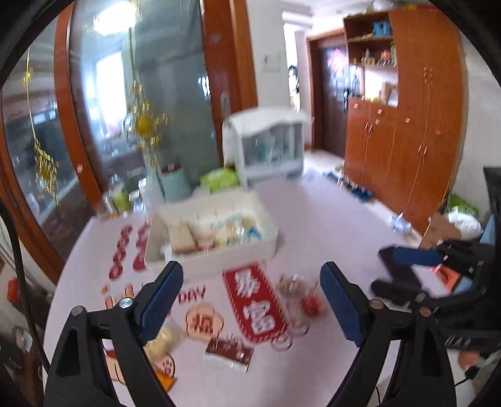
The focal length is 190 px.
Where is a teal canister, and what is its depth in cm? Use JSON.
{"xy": [175, 182], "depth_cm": 67.6}
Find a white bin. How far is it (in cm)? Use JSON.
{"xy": [219, 263], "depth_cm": 40.9}
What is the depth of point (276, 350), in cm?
27.5
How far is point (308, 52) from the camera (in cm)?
214.9
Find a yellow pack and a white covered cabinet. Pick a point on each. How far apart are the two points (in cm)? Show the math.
Yellow pack: pixel (163, 338), depth ≈ 27.3 cm
White covered cabinet: pixel (266, 144), depth ≈ 63.7 cm
Offset in the image plane ≈ 51.6 cm
Depth offset = 63.7 - 27.3 = 36.4 cm
Total distance = √(offset in the image plane² + depth offset²) = √(51.6² + 36.4²) = 63.1 cm
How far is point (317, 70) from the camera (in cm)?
234.7
